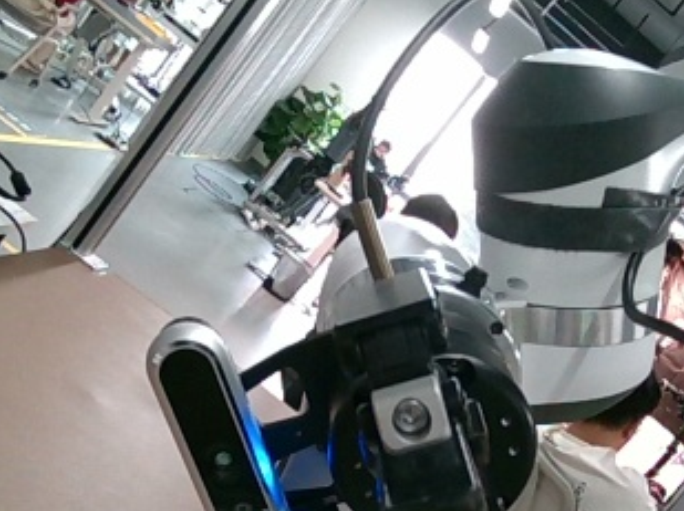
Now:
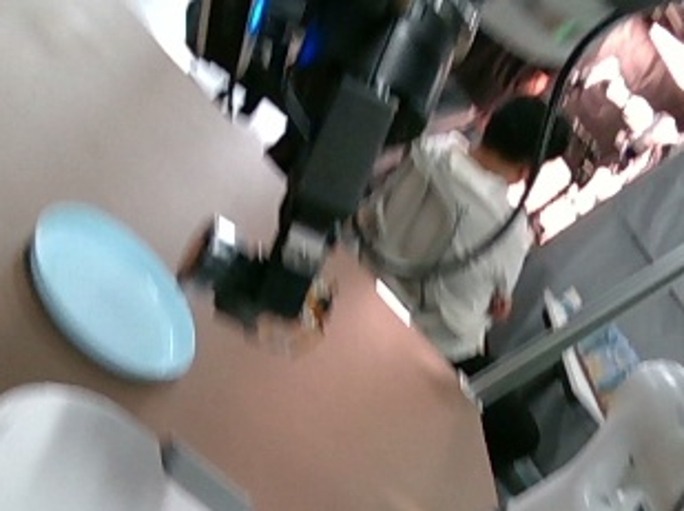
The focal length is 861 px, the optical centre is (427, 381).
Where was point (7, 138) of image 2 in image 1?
[128, 500]
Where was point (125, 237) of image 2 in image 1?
out of view
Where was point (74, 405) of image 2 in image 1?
out of view
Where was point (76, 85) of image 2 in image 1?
hidden
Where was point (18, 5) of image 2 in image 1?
[131, 381]
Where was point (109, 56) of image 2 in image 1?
hidden
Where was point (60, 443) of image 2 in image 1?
out of view
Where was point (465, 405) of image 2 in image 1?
out of view
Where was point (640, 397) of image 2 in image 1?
out of view
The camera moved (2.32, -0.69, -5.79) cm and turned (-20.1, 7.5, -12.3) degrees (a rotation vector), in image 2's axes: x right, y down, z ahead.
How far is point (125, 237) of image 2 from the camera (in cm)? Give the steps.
Match in image 1: out of view, so can't triangulate
Depth by eye ≈ 86.5 cm
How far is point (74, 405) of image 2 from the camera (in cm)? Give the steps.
Match in image 1: out of view, so can't triangulate
Depth by eye ≈ 44.8 cm
